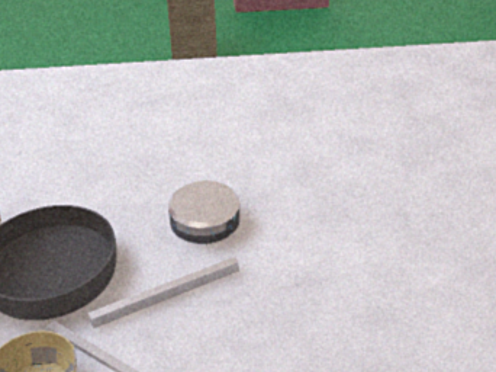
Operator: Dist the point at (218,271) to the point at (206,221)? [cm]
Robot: 6.2 centimeters.
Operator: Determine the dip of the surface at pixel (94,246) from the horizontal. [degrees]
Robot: 0°.
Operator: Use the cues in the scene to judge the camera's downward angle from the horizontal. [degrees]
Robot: 39°.
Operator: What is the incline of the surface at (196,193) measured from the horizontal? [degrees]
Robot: 0°.
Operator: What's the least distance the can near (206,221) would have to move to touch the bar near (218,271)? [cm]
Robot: 4.0 centimeters.
